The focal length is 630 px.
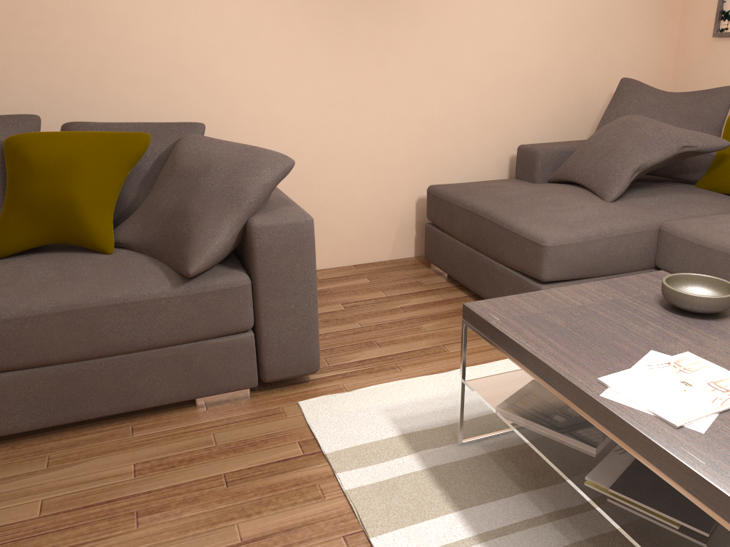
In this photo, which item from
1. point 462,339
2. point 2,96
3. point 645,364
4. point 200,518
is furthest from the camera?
point 2,96

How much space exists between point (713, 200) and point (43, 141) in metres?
3.31

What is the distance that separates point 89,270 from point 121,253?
0.61 feet

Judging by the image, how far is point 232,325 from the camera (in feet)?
8.14

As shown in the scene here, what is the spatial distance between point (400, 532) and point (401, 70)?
2873mm

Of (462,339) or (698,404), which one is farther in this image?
(462,339)

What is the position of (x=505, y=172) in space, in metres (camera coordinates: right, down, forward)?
(0.98, -0.71, 4.41)

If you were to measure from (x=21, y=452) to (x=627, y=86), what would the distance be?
3797 mm

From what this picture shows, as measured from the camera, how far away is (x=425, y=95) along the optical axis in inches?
158

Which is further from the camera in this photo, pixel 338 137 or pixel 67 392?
pixel 338 137

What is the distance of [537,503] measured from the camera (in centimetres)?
200

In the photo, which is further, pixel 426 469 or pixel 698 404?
pixel 426 469

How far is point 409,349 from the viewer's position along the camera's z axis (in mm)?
3037

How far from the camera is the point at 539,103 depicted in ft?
14.2

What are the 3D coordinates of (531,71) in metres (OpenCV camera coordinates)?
(1.11, -1.35, 4.23)

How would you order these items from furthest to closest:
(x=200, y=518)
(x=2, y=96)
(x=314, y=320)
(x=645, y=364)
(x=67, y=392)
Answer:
(x=2, y=96)
(x=314, y=320)
(x=67, y=392)
(x=200, y=518)
(x=645, y=364)

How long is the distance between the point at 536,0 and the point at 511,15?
0.20m

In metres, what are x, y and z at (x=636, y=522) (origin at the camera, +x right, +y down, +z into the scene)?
(0.67, 0.61, 1.55)

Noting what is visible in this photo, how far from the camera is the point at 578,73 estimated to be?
14.3 ft

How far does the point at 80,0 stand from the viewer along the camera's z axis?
10.5 ft

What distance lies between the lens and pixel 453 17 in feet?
12.9

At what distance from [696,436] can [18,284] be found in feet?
7.37

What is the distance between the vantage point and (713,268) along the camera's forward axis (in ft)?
9.20
